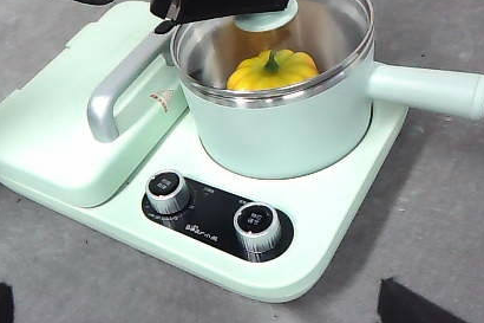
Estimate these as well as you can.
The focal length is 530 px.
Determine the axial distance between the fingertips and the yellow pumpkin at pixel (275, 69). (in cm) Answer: 34.5 cm
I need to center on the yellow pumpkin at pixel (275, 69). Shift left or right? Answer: right
